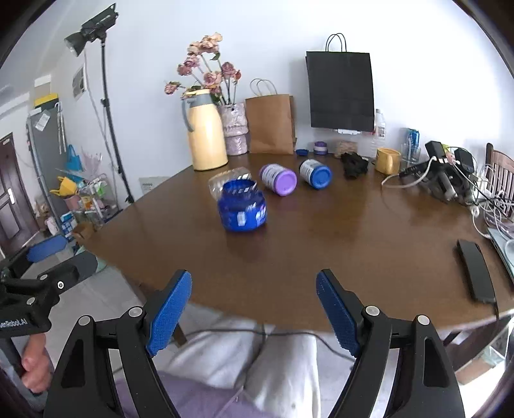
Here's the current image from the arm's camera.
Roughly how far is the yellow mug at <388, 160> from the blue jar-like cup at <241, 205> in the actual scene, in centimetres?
around 52.1 centimetres
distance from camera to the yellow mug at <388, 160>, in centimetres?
around 51.6 centimetres
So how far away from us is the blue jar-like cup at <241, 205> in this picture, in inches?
around 13.0 inches
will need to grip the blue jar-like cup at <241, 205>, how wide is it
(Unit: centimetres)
around 8.5 centimetres
